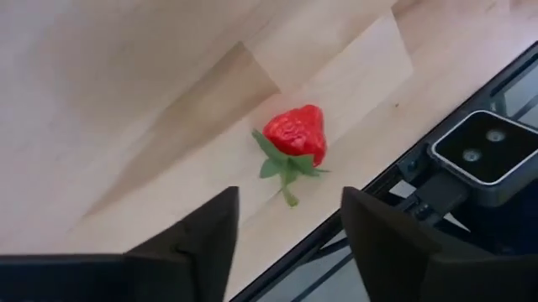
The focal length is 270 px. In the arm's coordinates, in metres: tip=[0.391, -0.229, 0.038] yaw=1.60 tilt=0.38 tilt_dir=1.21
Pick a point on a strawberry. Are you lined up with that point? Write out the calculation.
Strawberry: at (292, 143)
Spot straight below the gripper: (264, 157)
Error right in the image ≈ 0.010 m
Error up in the image ≈ 0.012 m
Image right, in the arm's axes = (cos(yaw), sin(yaw)) = (cos(1.60), sin(1.60)) = (-0.029, 1.000)
Image up, in the arm's axes = (-sin(yaw), cos(yaw)) = (-1.000, -0.029)
Move = error right * image right + error up * image up = 0.010 * (-0.029, 1.000) + 0.012 * (-1.000, -0.029) = (-0.012, 0.010) m
New position = tip + move = (0.391, -0.229) + (-0.012, 0.010) = (0.379, -0.219) m
Length of the move = sqrt((-0.012)^2 + 0.010^2) = 0.016 m
Lined up (within 0.02 m)? 0.016 < 0.02, so yes
